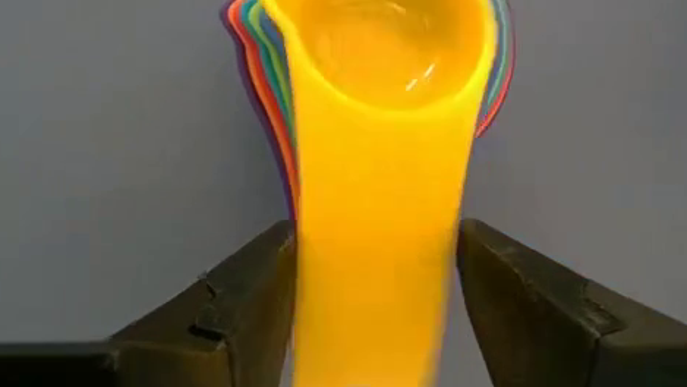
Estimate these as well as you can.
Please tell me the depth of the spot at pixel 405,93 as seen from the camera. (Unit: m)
about 0.107 meters
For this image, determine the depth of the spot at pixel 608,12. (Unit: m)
about 0.202 meters
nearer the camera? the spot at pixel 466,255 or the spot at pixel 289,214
the spot at pixel 466,255
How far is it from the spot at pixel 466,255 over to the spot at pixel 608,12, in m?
about 0.164 meters
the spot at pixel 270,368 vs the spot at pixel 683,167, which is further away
the spot at pixel 683,167
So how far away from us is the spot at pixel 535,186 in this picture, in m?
about 0.204 meters
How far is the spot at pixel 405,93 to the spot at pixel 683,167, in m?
about 0.170 meters
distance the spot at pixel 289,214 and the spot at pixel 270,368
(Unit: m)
about 0.102 meters
